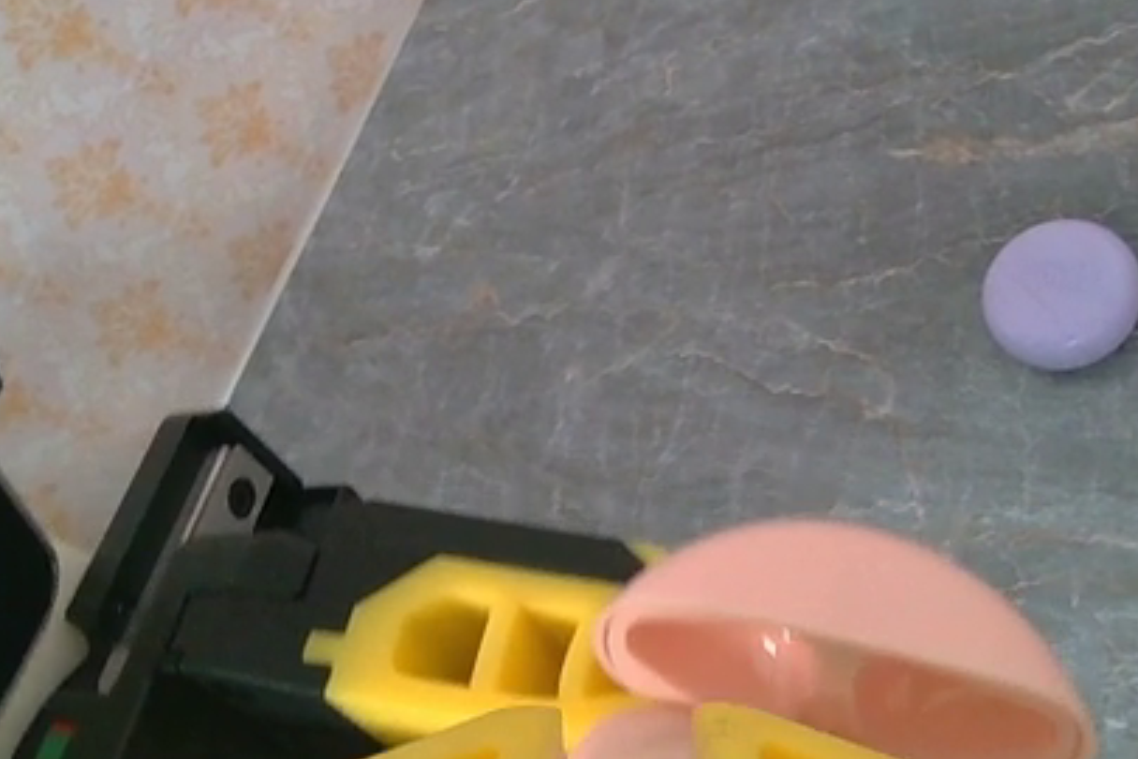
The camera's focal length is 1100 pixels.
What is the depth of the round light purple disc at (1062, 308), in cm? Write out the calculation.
Real size ~ 4.8 cm
Opposite edges: (1062, 220), (1062, 369)
Apparent size = 369 - 220 = 149 px
Distance from the camera = focal length * real size / apparent size = 1100 * 4.8 / 149 = 35.4 cm
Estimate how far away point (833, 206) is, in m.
0.43
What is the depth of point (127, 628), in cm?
14.2
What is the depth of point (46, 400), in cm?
67.2
